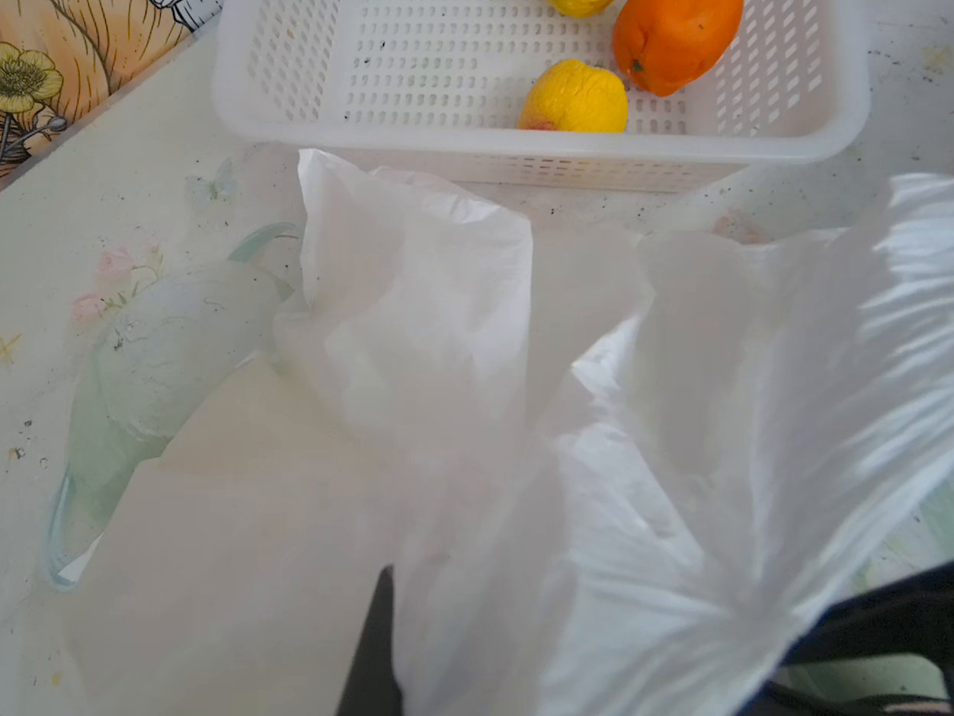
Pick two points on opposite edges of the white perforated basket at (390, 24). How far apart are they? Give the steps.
Actual size ~ 35.6 cm
Edges: (221, 27), (864, 27)
Apparent size = 864 - 221 = 643 px
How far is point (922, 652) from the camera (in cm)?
13.3
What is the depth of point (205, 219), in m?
0.41
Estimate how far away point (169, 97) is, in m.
0.44
